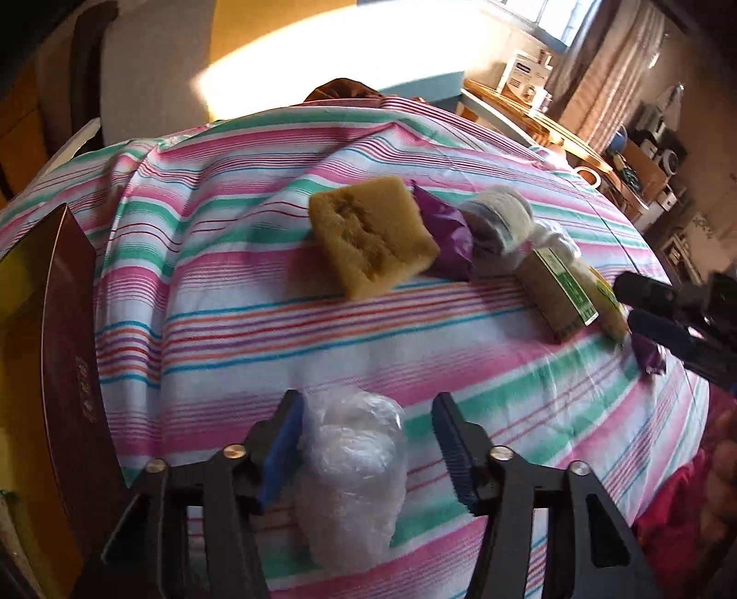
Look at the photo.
What is the distance between the camera and the point at (387, 440), in centimetres? Roughly is fine. Write numbers in words.
Eleven centimetres.
Tell me how far into the scene the point at (545, 267) sits, measured from the camera. In centimetres, please. Roughly is fine. Write numbers in words.
Eighteen centimetres.
what depth is the point at (407, 244) at
In centimetres, please. Roughly is fine. Write numbers in words.
Fifteen centimetres.
